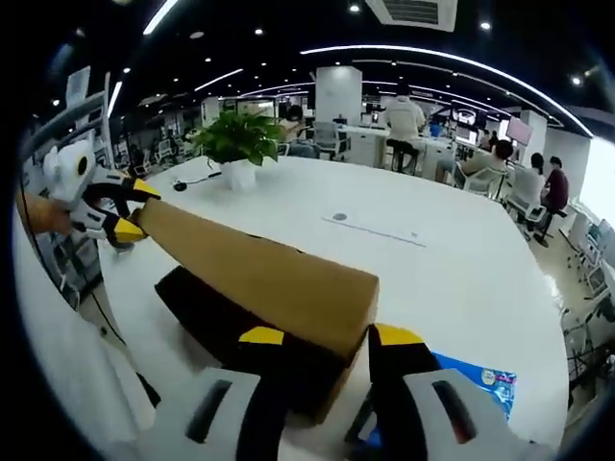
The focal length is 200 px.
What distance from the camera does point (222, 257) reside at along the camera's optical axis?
0.112 metres

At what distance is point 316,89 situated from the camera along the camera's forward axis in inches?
172.27

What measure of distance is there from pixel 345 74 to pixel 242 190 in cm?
517.2

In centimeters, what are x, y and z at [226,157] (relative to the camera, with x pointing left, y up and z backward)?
(35.5, 28.2, -63.9)

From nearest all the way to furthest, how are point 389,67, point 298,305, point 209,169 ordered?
point 298,305
point 209,169
point 389,67

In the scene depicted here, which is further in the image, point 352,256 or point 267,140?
point 267,140

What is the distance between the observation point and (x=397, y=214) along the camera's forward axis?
60.0cm

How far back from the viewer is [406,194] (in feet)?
2.414

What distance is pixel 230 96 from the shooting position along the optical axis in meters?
4.613

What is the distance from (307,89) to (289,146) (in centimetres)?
339.0

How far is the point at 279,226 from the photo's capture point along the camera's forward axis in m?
0.535

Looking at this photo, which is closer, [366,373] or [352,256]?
[366,373]

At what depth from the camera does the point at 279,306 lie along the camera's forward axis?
0.289ft

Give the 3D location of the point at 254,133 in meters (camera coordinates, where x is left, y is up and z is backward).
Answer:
(0.248, 0.358, -0.628)

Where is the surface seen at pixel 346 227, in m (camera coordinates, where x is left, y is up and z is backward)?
(-0.060, 0.019, -0.535)

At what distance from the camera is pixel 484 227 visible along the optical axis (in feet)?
1.811

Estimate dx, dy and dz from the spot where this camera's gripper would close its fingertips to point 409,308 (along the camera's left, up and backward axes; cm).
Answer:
(-14.0, -7.6, -19.0)

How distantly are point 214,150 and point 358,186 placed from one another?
575 millimetres

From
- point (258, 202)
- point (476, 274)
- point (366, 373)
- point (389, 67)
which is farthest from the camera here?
point (389, 67)

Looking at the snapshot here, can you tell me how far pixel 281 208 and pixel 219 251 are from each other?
51.6cm

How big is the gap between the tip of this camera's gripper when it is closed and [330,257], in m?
0.305

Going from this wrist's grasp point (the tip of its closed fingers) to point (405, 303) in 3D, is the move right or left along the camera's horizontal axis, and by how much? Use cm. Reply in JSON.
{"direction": "right", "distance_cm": 13.7}

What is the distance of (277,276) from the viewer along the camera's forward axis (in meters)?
0.098

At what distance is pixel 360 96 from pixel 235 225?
533.6 centimetres

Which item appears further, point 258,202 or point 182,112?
point 182,112

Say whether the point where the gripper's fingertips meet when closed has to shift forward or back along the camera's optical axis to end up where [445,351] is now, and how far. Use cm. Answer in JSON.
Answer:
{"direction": "forward", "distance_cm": 11.1}

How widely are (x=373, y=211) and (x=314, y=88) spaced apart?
5621 mm
